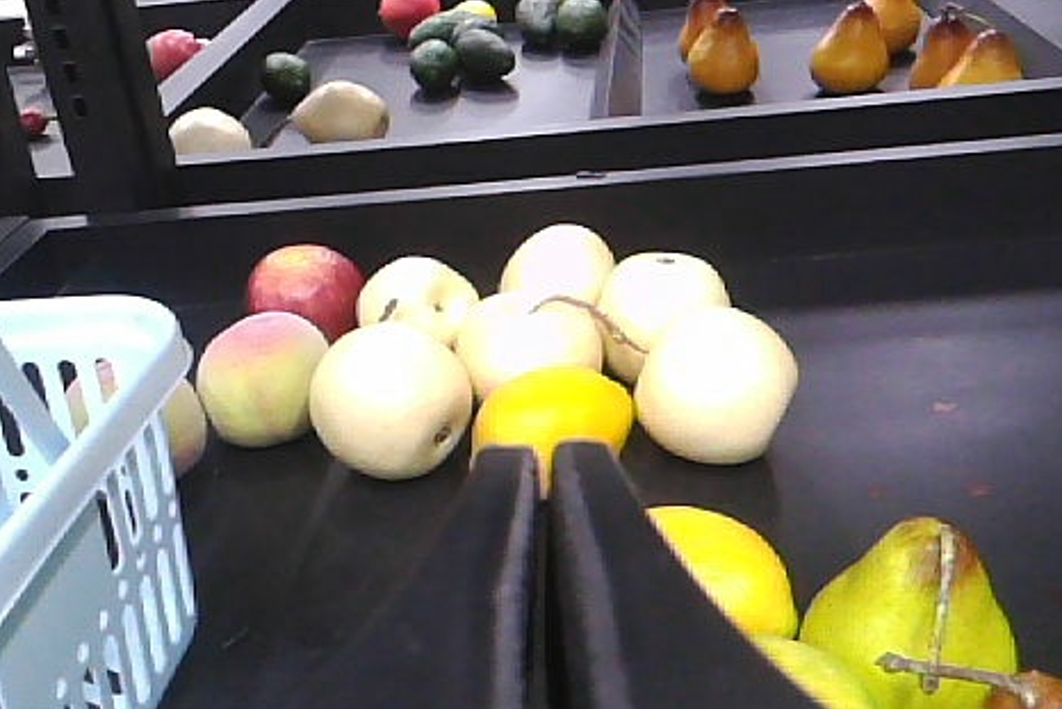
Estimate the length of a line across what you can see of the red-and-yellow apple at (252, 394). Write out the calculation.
Real size ≈ 7.8 cm
Edges: (241, 444), (272, 311)
Size in pixels = sqrt((272 - 241)^2 + (444 - 311)^2) = 137 px
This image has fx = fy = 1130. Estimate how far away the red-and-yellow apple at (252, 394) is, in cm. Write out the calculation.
Depth = focal length * real size / size in pixels = 1130 * 7.8 / 137 = 64.3 cm
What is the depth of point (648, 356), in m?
0.59
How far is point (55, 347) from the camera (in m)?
0.49
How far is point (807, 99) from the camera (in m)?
1.13
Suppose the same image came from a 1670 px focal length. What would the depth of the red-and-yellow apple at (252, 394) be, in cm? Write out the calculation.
Depth = focal length * real size / size in pixels = 1670 * 7.8 / 137 = 95.1 cm
